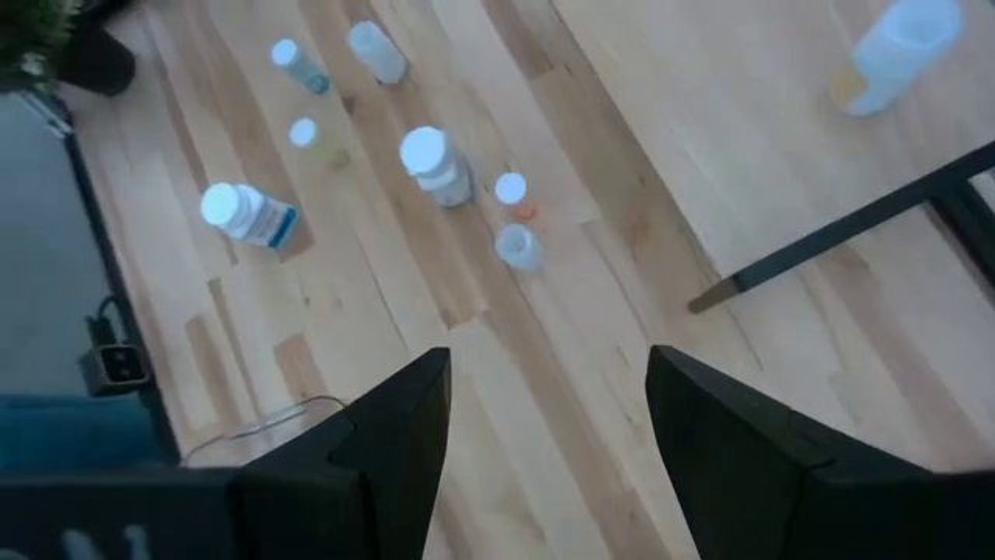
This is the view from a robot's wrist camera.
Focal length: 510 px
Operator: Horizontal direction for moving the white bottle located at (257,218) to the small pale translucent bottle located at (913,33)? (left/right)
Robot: Right
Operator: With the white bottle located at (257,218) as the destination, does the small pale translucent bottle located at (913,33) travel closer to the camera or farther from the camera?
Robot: Farther
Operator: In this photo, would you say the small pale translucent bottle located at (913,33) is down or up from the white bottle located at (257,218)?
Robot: Up
